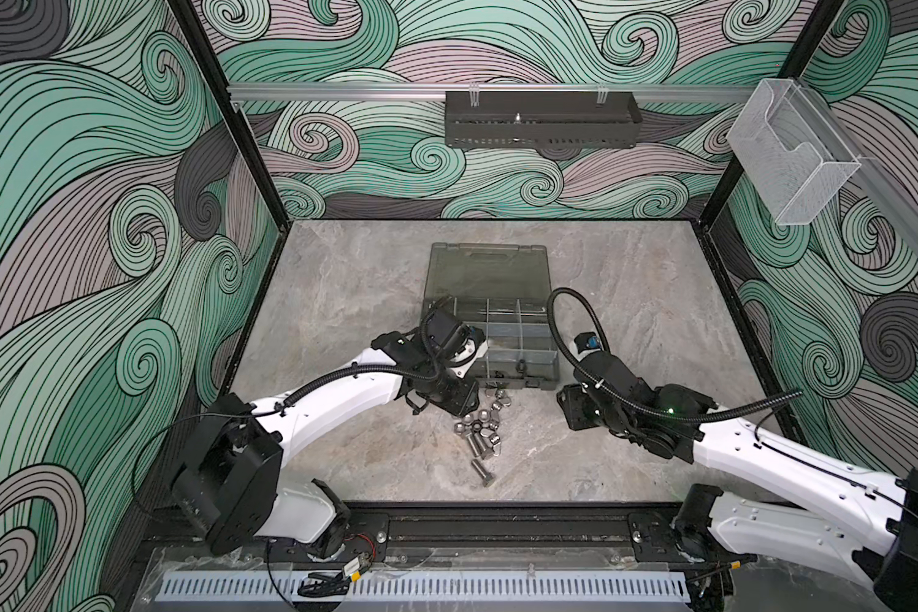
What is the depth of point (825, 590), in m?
0.709
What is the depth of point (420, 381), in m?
0.608
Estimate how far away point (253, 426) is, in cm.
45.5
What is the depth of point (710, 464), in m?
0.527
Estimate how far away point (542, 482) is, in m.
0.813
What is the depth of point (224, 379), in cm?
99.2
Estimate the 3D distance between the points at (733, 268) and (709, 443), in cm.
79.2
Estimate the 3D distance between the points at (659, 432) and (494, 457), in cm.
38.1
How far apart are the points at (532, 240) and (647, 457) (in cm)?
57.9
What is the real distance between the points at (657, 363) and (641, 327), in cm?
9.0
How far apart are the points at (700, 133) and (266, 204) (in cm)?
111.7
